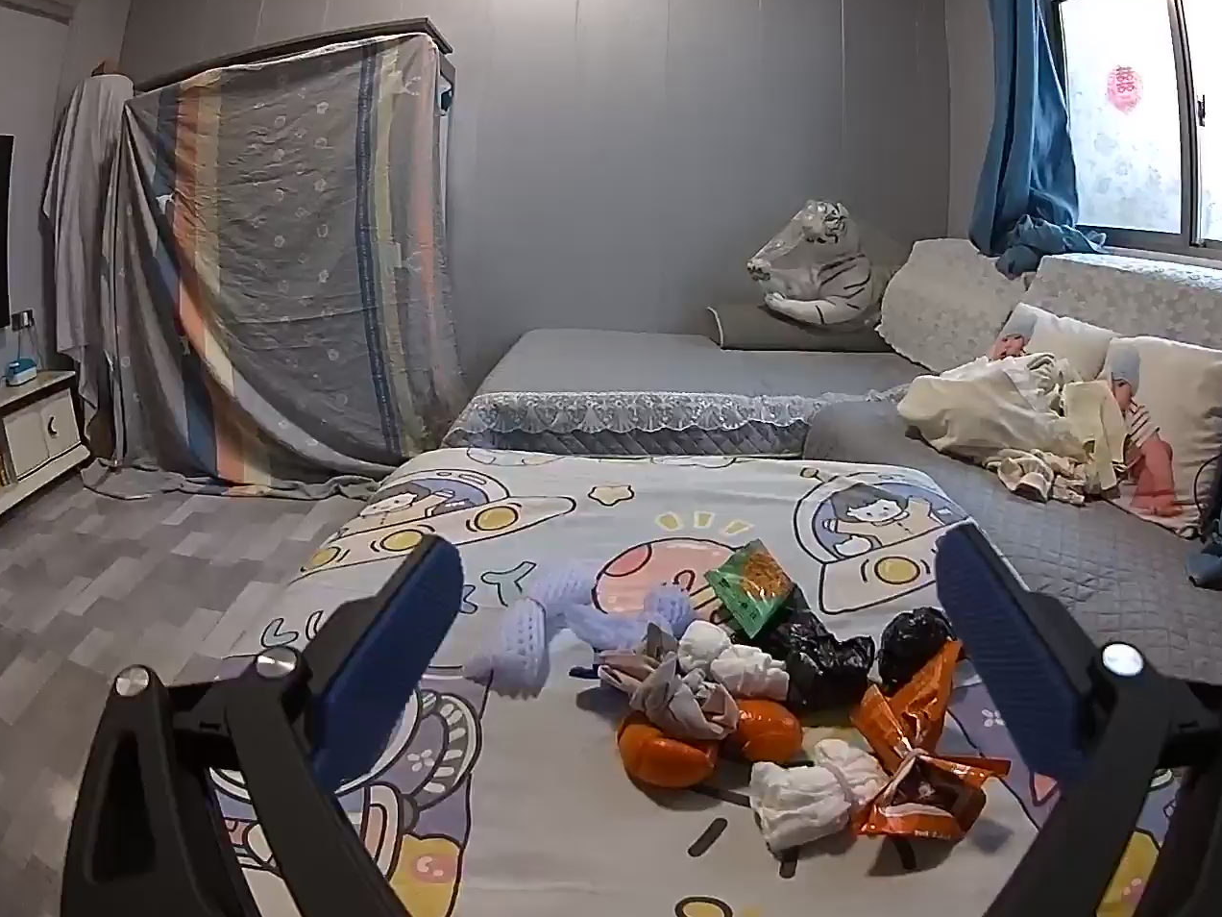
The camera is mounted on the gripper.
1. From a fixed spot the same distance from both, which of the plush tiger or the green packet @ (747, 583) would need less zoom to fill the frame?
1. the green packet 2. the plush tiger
2.
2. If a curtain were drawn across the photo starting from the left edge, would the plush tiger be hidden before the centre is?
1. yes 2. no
2.
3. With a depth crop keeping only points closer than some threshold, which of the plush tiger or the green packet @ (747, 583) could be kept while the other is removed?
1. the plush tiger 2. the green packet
2.
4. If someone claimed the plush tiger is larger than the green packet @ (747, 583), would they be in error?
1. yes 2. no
2.
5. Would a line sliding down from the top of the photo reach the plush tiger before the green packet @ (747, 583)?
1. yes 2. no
1.
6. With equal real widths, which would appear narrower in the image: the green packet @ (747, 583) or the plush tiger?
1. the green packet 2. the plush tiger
2.
